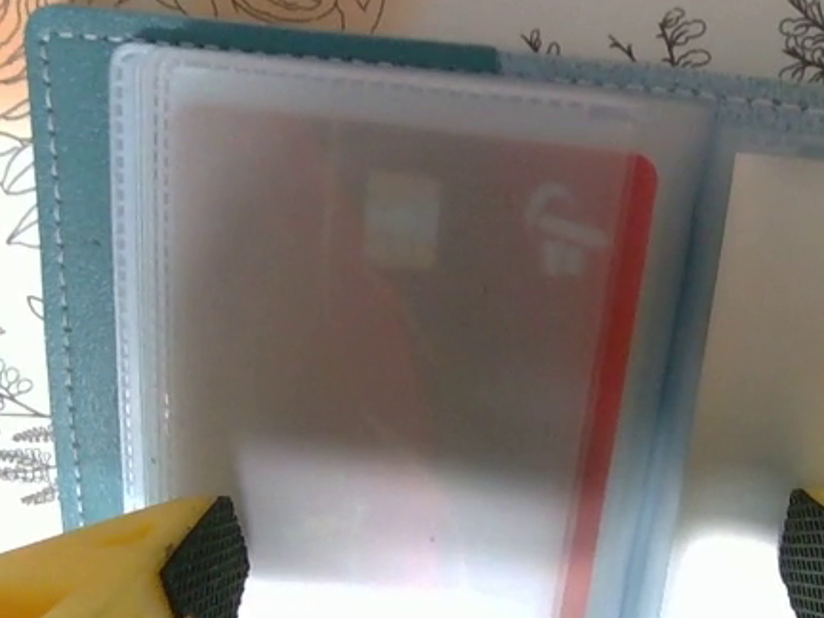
Q: how do i move the hand so it points straight at the red card at column 462, row 359, left/right and up/down
A: About 0.006 m to the left and 0.022 m up.
